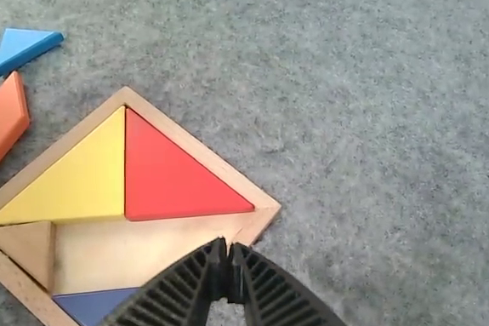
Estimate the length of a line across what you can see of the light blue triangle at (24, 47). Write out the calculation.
True size ≈ 2.4 cm
Edges: (13, 28), (31, 59)
Size in pixels = √((31 − 13)² + (59 − 28)²) = 36 px
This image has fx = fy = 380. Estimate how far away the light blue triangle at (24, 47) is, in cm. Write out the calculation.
Depth = focal length × true size ÷ size in pixels = 380 × 2.4 ÷ 36 = 25.3 cm
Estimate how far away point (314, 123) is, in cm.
24.7
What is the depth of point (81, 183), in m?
0.209
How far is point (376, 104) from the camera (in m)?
0.257
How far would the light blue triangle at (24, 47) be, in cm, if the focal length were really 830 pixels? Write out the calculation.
Depth = focal length × true size ÷ size in pixels = 830 × 2.4 ÷ 36 = 55.3 cm
